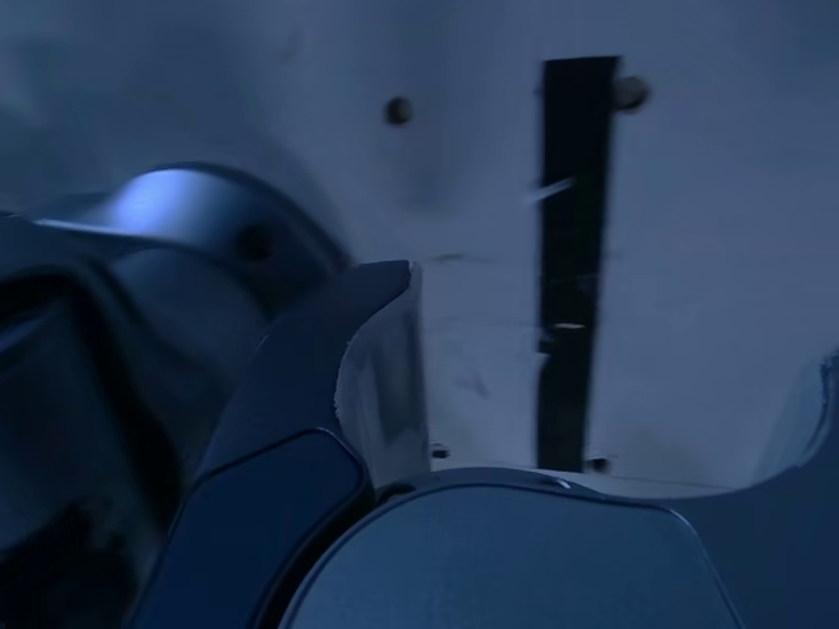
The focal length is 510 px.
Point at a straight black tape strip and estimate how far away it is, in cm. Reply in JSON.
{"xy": [573, 262], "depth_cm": 16.4}
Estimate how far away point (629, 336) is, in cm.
17.2
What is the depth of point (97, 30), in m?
0.161
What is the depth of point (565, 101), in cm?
14.1
